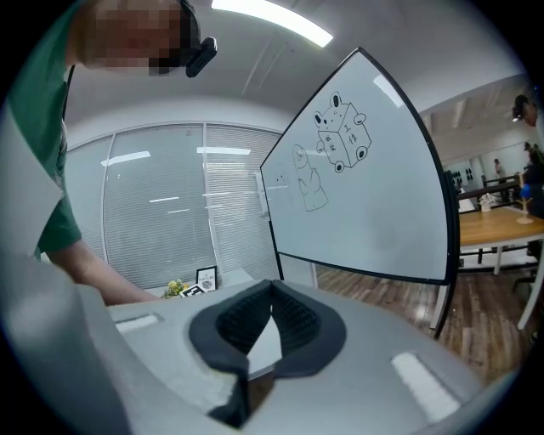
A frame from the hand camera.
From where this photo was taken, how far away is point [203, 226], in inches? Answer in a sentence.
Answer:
The distance between the camera and point [203, 226] comes out to 43.7 inches.
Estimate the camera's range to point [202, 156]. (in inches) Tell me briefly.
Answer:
The camera depth at point [202, 156] is 46.4 inches.
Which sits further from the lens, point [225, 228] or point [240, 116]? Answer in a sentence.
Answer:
As for point [240, 116] and point [225, 228], the farther away is point [240, 116].
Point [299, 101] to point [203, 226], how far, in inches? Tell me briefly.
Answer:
The estimated distance from point [203, 226] to point [299, 101] is 112.1 inches.
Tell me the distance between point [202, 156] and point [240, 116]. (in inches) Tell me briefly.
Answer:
The estimated distance from point [240, 116] to point [202, 156] is 32.4 inches.
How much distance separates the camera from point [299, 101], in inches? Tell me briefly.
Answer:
Looking through the camera, point [299, 101] is about 80.4 inches away.
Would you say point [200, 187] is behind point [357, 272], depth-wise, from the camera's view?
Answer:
yes
